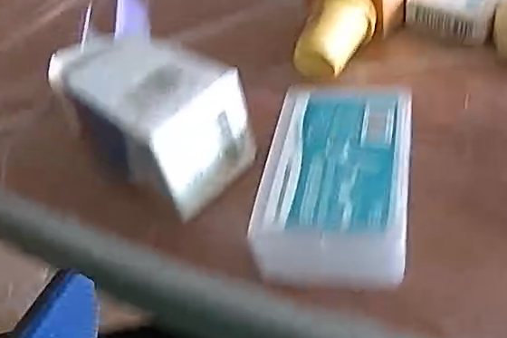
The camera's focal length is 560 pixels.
<question>With sorted(objs, key=lambda o: o.x), would the yellow cup appear after or before a detection at the image's centre column?</question>
<answer>After</answer>
<question>For someone standing in front of the camera and facing it, is the yellow cup to their right or left?</question>
<answer>Left</answer>
